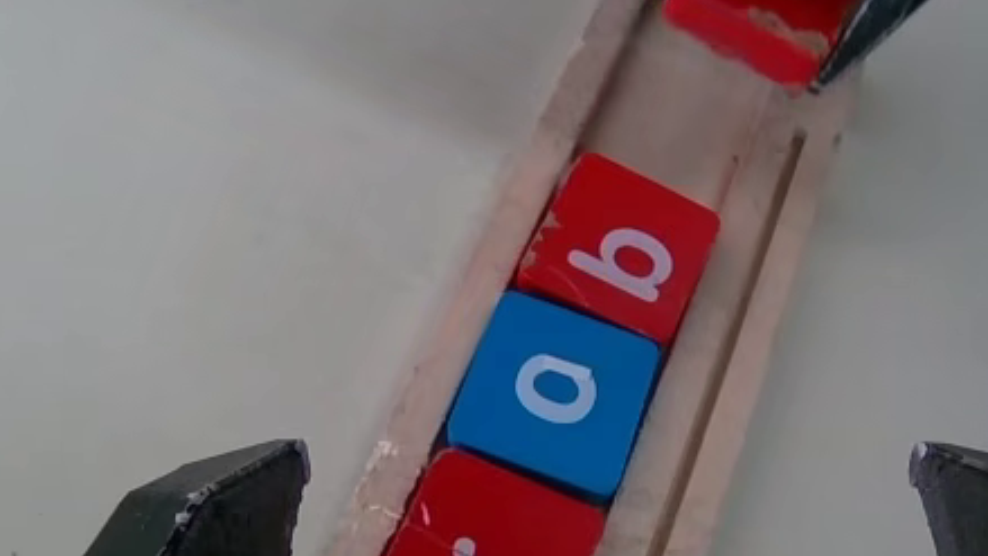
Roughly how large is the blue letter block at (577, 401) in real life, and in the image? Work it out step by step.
True size ≈ 3.0 cm
Edges: (472, 362), (638, 425)
Apparent size = √((638 - 472)² + (425 - 362)²) = 178 px
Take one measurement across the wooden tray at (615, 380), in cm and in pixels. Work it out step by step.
True size ≈ 5.9 cm
Edges: (448, 302), (742, 440)
Apparent size = √((742 - 448)² + (440 - 302)²) = 325 px
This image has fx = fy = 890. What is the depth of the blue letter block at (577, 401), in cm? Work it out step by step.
Distance = focal length × true size / apparent size = 890 × 3.0 / 178 = 15.0 cm
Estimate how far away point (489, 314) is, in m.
0.161
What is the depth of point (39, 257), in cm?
16.1
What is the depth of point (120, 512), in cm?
7.6
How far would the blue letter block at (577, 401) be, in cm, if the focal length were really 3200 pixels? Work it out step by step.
Distance = focal length × true size / apparent size = 3200 × 3.0 / 178 = 53.9 cm
